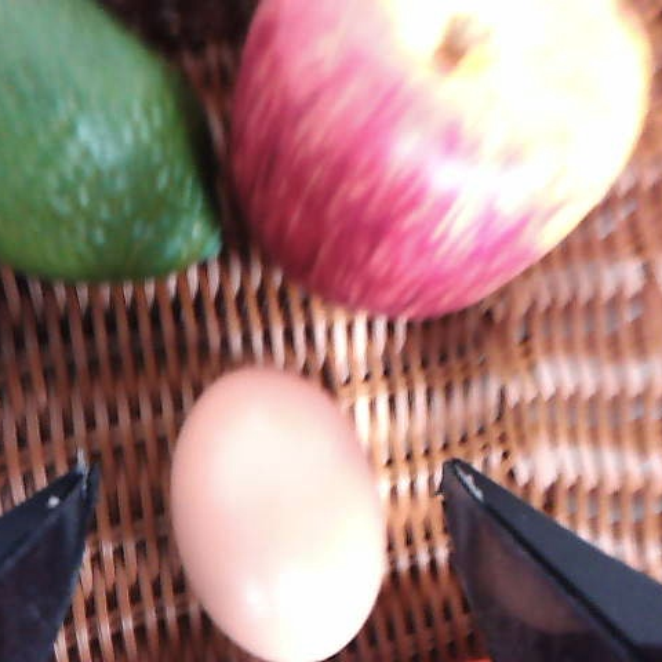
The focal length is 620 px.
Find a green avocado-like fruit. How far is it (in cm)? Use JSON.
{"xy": [24, 120], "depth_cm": 9.9}
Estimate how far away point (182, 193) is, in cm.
11.6
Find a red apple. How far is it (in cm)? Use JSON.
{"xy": [421, 144], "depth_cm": 8.9}
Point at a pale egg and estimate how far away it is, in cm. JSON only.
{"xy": [280, 530], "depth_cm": 11.5}
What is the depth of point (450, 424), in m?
0.165
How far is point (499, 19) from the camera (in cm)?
9.6
